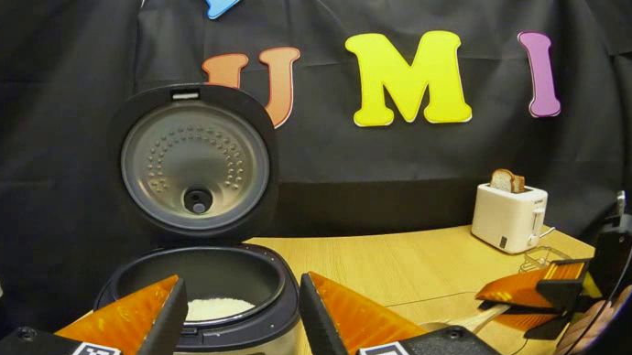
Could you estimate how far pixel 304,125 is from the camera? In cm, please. 75.7cm
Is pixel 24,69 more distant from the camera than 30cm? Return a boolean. true
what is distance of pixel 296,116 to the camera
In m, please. 0.758m
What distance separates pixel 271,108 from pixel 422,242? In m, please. 0.568m
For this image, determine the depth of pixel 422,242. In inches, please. 27.5in
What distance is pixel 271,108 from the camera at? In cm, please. 76.5cm
